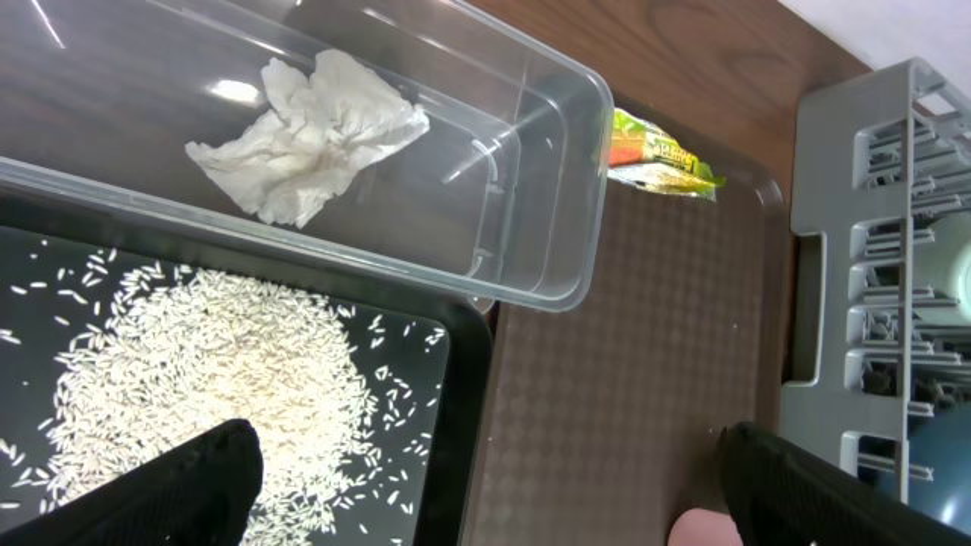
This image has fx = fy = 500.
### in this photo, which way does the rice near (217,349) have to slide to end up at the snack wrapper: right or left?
Right

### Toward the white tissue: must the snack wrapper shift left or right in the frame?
Left

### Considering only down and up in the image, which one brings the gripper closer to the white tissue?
Up

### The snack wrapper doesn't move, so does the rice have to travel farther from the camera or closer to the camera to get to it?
Farther

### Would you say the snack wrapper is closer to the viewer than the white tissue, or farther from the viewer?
Farther

